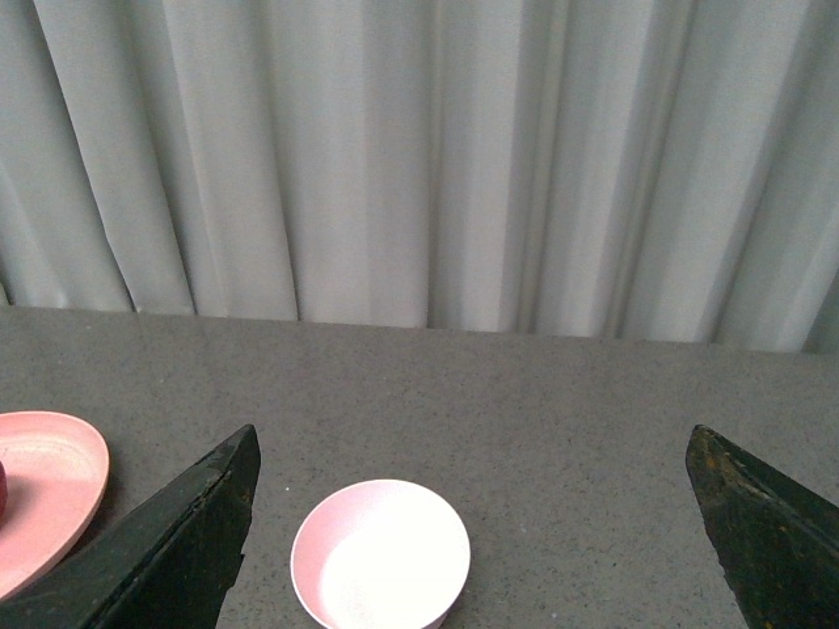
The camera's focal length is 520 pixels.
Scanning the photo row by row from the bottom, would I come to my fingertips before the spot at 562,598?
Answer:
No.
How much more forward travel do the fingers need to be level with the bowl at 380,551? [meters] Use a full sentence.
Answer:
The along-axis distance from the fingertips to the bowl at 380,551 works out to 0.188 m.
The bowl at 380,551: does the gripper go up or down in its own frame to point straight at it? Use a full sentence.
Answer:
In the end effector's frame, pointing straight at the bowl at 380,551 requires the gripper to move down.
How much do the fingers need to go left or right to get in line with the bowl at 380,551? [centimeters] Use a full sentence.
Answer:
The left-right offset of the bowl at 380,551 with respect to the end effector is 3.9 cm left.
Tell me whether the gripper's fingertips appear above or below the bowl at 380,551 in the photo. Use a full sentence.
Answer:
The gripper's fingertips appear above the bowl at 380,551 in the photo.
